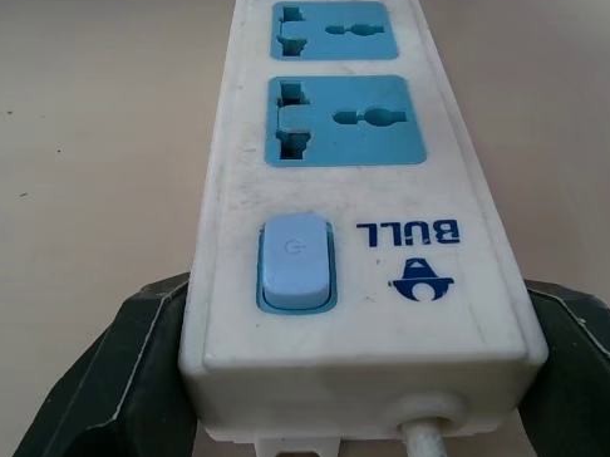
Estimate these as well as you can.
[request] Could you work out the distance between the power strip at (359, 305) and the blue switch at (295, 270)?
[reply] about 1.1cm
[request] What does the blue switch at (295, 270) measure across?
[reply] about 1.0cm
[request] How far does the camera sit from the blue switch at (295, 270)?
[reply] about 7.4cm
